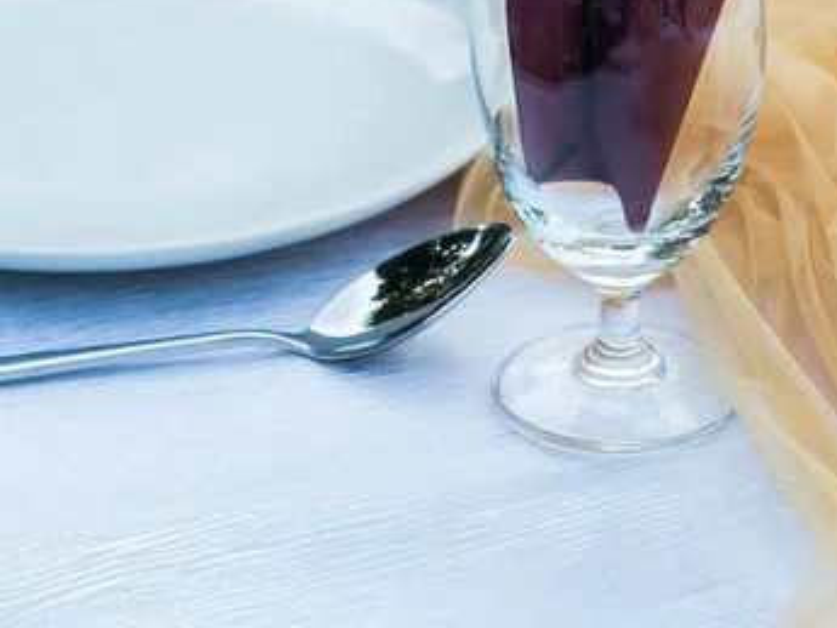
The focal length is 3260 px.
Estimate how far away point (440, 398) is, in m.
0.846
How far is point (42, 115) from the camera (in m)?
0.962
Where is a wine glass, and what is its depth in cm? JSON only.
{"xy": [612, 166], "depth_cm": 80.5}
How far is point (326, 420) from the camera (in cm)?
83.3
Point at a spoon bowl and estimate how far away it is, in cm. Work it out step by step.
Location: (406, 292)
Opposite edges: (311, 347), (510, 231)
Size in pixels = sqrt((510 - 311)^2 + (347 - 231)^2) = 230 px
True size: about 6.1 cm
Distance = focal length * true size / size in pixels = 3260 * 6.1 / 230 = 86.5 cm
